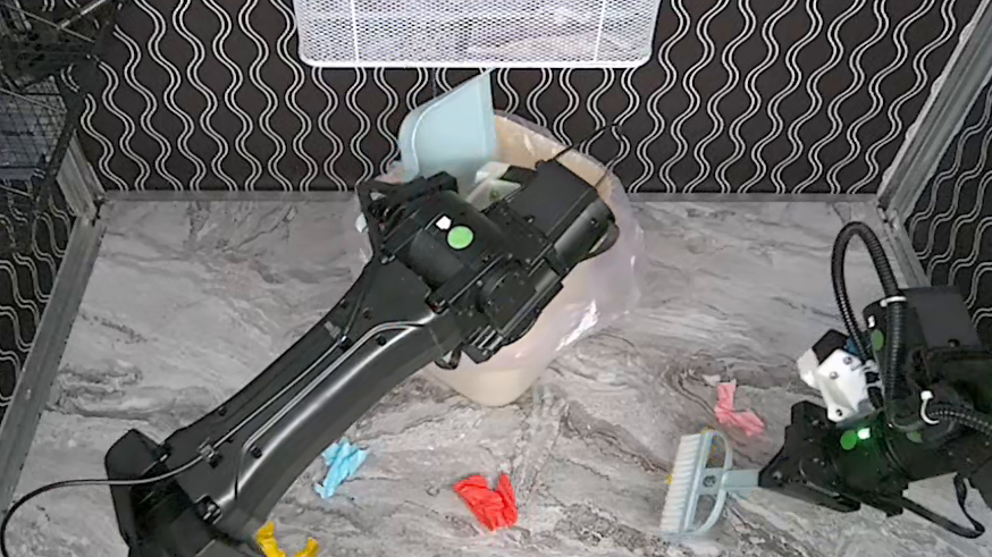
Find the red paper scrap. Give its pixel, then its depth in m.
(494, 504), 0.911 m
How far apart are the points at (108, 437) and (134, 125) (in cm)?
44.5
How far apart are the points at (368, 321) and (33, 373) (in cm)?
78.5
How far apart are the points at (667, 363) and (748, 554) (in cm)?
24.7
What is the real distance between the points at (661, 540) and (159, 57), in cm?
84.6
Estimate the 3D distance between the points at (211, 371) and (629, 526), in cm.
53.0
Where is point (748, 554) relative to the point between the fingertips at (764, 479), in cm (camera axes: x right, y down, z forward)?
3.9, 11.3, 14.8
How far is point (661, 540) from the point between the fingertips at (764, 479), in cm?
19.4
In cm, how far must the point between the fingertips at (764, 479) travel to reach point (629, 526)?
20.8
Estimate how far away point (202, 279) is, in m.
1.132
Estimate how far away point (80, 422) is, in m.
1.004
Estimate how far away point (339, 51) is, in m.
0.915
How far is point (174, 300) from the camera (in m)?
1.111
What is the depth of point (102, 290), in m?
1.138
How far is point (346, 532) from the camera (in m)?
0.916
